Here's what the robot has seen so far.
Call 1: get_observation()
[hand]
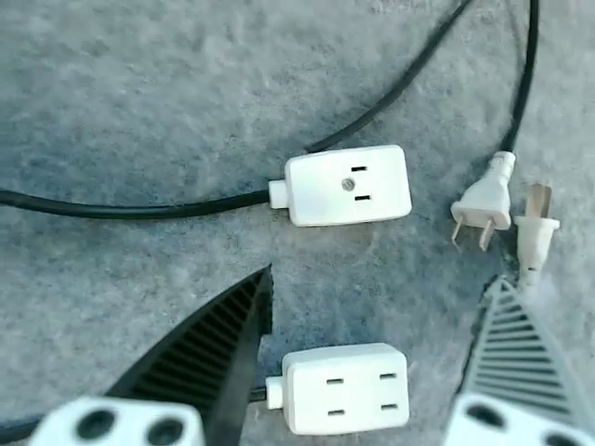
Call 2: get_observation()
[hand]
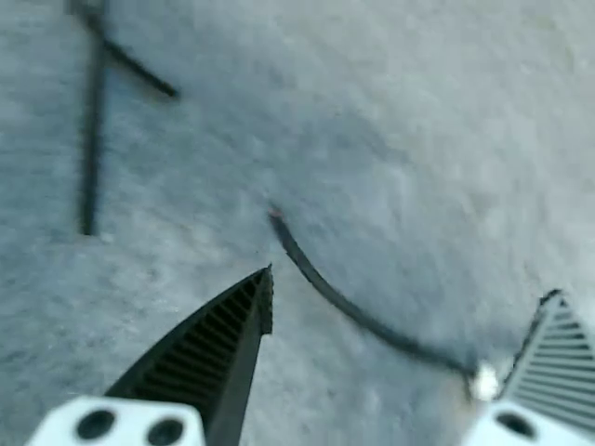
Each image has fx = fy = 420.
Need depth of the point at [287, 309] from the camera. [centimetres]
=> ~18.8 cm.
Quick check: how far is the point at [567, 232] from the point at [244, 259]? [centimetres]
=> ~14.9 cm.
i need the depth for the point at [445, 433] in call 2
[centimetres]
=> ~17.3 cm.
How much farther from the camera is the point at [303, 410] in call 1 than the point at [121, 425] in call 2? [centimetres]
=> 9.0 cm.
